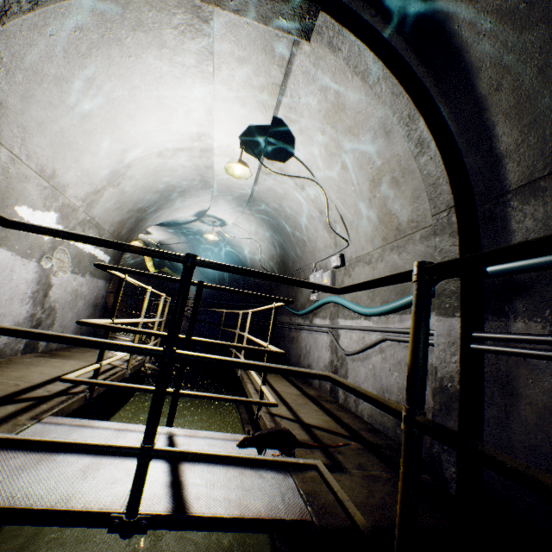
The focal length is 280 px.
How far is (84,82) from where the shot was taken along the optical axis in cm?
296

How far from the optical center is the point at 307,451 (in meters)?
2.27

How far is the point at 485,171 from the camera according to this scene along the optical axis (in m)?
2.27

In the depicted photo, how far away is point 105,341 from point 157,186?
5.03 meters

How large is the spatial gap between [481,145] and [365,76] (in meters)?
1.21

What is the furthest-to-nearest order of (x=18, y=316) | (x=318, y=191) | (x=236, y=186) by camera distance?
(x=236, y=186)
(x=318, y=191)
(x=18, y=316)

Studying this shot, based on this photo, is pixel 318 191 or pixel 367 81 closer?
pixel 367 81

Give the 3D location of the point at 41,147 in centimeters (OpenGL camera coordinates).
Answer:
(-266, 145, -313)

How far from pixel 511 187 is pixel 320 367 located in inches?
159

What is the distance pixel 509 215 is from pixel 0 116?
4.49m

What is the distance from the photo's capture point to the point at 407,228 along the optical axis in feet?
10.6

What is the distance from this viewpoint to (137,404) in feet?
17.1

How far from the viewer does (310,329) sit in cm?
584

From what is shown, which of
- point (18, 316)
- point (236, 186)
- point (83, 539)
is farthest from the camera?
point (236, 186)

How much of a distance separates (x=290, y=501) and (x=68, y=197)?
4532 mm

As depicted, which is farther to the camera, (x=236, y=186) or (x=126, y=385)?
(x=236, y=186)

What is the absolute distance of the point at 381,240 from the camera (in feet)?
12.2

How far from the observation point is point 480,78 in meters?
2.10

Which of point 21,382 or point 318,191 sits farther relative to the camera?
point 318,191

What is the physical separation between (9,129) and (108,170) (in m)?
1.60

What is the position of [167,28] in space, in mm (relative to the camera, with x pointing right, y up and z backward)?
(-1111, 2536, -2832)

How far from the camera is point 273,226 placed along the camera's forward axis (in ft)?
23.6

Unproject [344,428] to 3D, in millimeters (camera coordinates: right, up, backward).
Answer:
(756, -1678, -3043)
